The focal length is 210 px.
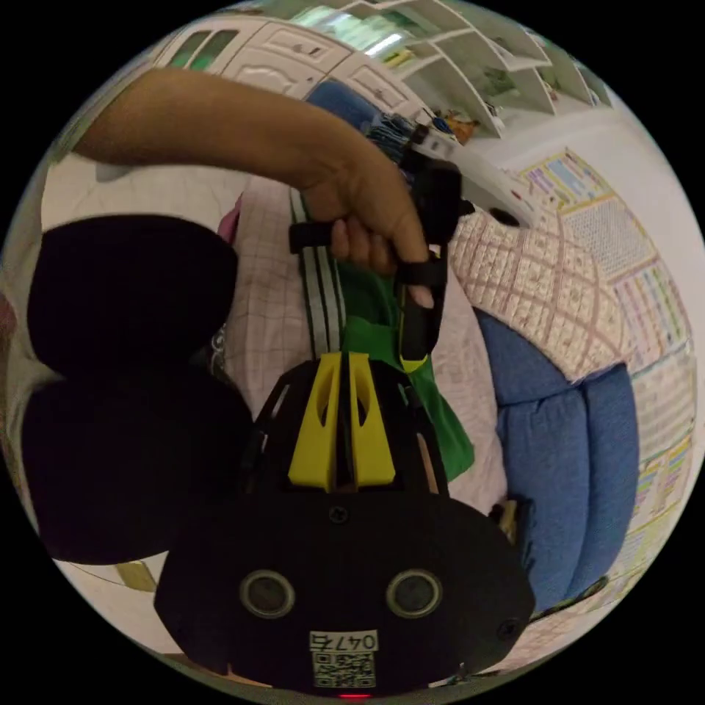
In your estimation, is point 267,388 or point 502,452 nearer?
point 267,388

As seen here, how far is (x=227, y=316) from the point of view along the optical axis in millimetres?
268

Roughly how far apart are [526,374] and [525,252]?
0.526 m

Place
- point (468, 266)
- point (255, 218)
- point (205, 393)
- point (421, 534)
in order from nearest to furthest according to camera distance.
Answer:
point (421, 534) → point (205, 393) → point (255, 218) → point (468, 266)

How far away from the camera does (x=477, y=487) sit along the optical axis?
0.476m

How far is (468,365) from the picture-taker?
0.626m

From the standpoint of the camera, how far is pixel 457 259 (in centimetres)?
84.5

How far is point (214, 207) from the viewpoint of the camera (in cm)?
99.6

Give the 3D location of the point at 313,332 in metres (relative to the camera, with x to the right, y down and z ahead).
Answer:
(-0.059, -0.037, 0.286)

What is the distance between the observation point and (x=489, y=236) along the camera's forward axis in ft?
2.401

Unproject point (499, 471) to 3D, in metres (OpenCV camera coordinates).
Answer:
(0.560, 0.437, 0.605)

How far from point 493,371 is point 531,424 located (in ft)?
0.881

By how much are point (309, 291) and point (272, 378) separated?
142mm

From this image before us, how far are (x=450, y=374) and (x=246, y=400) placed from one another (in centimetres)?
50.0

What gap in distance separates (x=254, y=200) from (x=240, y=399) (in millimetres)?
396

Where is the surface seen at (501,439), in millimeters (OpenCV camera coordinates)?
(593, 330, 670)

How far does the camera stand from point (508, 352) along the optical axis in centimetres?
69.0

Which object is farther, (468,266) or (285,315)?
(468,266)

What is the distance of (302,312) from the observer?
0.978 ft

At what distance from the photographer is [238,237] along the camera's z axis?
0.298m

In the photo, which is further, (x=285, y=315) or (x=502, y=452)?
(x=502, y=452)

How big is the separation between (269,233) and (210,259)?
0.134m

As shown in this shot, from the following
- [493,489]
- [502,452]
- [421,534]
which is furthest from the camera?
[502,452]
